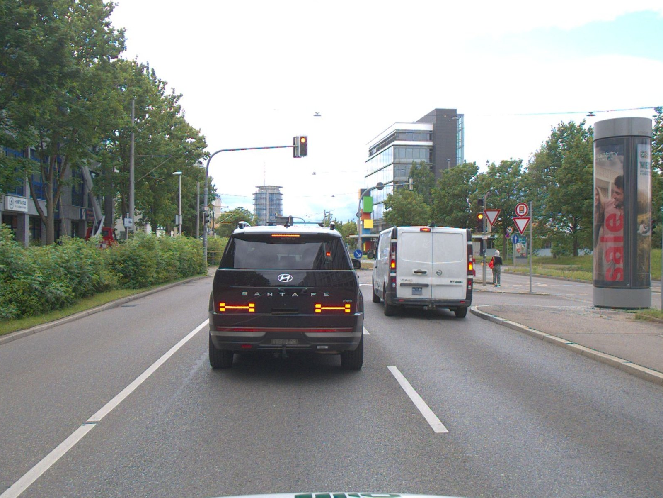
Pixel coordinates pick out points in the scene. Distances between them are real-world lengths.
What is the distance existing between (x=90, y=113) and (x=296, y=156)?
379 inches

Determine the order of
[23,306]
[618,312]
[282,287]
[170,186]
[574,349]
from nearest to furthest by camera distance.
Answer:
[282,287] < [574,349] < [23,306] < [618,312] < [170,186]

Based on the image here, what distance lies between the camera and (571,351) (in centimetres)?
1015

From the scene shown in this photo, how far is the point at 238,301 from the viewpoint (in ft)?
24.0

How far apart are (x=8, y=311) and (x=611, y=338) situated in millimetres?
9912

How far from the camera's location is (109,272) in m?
20.2

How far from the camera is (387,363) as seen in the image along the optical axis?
8837mm

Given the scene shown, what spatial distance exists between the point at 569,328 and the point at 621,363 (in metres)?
3.45

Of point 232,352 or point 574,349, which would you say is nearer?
point 232,352

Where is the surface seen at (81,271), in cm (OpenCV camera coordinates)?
(-622, 53, 1646)

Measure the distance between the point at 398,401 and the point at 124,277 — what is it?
1614 centimetres

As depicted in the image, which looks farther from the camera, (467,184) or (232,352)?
(467,184)

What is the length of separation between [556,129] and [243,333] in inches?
2686

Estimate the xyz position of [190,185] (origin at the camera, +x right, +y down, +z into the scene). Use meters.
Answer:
(-13.76, -5.88, 65.01)

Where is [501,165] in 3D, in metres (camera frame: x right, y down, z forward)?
(16.31, -7.65, 64.63)

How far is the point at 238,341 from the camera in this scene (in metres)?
7.34

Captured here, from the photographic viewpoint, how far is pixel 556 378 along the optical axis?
8205 mm

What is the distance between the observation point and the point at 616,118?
17865mm

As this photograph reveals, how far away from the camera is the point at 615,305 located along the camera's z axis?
18.0m

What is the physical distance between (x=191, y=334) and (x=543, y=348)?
580cm

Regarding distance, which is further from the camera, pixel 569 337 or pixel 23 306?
pixel 23 306

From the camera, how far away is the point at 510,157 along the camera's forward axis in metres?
65.7

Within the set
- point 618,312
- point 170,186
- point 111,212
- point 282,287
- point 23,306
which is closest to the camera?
point 282,287
